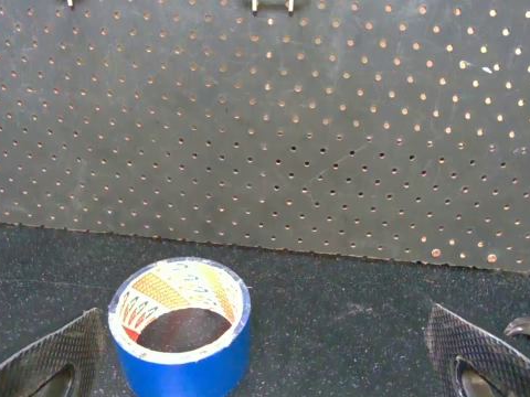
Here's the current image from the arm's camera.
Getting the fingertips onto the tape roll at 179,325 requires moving 69 mm to the left, 143 mm down and 126 mm forward.
